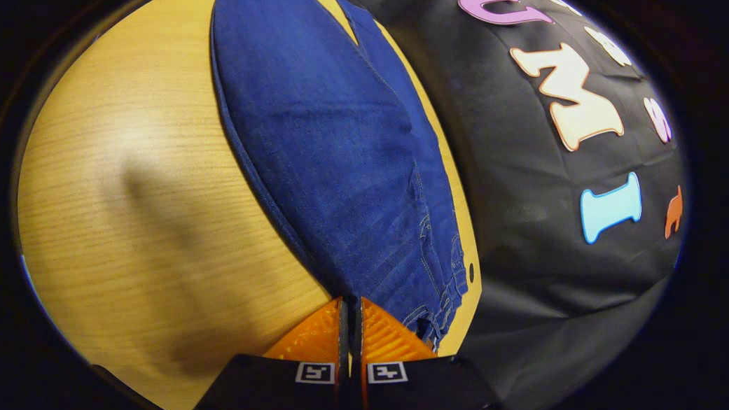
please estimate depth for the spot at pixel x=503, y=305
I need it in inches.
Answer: 24.2
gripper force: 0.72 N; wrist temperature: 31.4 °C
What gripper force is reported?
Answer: 0.72 N
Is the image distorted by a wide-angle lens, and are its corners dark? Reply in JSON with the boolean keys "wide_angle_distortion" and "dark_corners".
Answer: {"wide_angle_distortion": true, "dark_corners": true}
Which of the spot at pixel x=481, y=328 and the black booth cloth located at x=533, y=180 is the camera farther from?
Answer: spot at pixel x=481, y=328
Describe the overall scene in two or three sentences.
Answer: A pair of folded blue jeans lies on a light wood-grain surface, seen through a round fisheye view with an orange-tipped gripper at the bottom. To the right is black material decorated with colorful letters.
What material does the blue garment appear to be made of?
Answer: It appears to be made of denim.
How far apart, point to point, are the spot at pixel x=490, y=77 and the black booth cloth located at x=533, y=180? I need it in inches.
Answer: 13.3
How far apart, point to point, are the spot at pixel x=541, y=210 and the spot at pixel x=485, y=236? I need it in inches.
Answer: 8.0
